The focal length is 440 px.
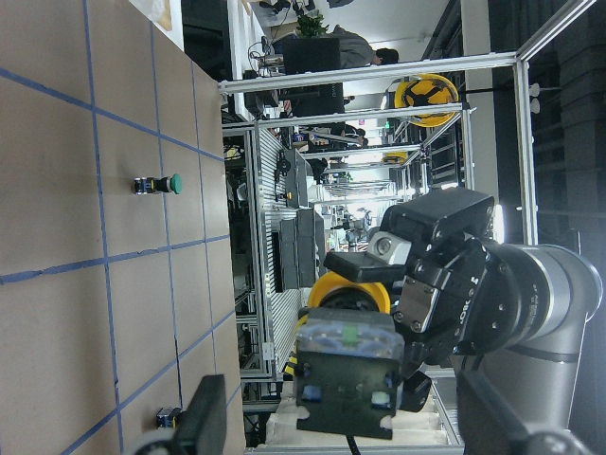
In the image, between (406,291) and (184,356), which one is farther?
(184,356)

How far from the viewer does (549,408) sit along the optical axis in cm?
36.1

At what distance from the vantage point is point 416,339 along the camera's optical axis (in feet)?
0.792

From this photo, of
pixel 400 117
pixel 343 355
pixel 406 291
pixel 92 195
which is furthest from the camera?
pixel 400 117

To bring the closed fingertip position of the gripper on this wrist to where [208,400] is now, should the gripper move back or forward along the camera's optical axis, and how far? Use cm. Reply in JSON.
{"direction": "back", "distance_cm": 3.3}

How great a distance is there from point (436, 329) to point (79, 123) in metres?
0.611

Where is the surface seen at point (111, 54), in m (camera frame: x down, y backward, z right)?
(-0.298, -0.749, -0.332)

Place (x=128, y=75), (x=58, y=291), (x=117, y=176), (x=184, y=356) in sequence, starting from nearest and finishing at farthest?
(x=58, y=291) → (x=117, y=176) → (x=128, y=75) → (x=184, y=356)

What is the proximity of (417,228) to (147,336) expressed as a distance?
0.723 m

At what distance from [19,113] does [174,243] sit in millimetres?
476

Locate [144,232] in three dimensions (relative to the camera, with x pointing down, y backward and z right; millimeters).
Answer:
(7, -831, -305)

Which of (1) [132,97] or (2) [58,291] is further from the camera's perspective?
(1) [132,97]

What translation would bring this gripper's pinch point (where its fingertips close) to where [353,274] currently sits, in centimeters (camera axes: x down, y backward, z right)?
(-3.8, -3.3, 0.9)

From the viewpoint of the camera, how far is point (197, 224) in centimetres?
112.3

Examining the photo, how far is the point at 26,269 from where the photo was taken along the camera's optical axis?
525mm

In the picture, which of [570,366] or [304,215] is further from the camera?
[304,215]

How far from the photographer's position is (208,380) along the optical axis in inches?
5.58

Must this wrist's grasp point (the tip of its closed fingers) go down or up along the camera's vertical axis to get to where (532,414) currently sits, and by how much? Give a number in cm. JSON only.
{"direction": "down", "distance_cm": 9.5}

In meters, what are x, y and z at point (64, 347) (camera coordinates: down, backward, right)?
(0.158, -0.586, -0.322)

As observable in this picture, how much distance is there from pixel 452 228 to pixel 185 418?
0.521 ft

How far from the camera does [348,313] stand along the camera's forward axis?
21.7 cm

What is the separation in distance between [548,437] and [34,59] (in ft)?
2.195

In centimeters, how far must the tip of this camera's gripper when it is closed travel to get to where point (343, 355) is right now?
3.3

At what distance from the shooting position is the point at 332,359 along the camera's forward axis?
0.193 metres

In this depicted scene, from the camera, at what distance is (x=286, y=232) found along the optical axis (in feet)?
7.039

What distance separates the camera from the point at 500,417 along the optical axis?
11.6 cm

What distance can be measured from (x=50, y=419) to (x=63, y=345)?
9.1 centimetres
